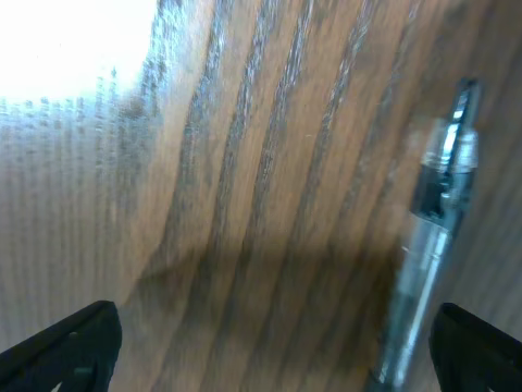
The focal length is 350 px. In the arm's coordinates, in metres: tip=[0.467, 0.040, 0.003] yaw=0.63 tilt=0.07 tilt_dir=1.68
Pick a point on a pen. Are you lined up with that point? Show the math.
Pen: pixel (431, 235)
Going straight down, the gripper lands at: (268, 292)
Error right in the picture ≈ 0.045 m
Error up in the picture ≈ 0.021 m
Picture right, in the arm's axes = (cos(yaw), sin(yaw)) = (cos(0.63), sin(0.63)) = (0.808, 0.589)
Picture up, in the arm's axes = (-sin(yaw), cos(yaw)) = (-0.589, 0.808)
Move = error right × picture right + error up × picture up = 0.045 × (0.808, 0.589) + 0.021 × (-0.589, 0.808) = (0.024, 0.043) m
Goal = tip + move = (0.467, 0.040) + (0.024, 0.043) = (0.491, 0.083) m
Length of the move = √(0.024² + 0.043²) = 0.049 m
Lined up (within 0.02 m)? 0.049 ≥ 0.02, so no
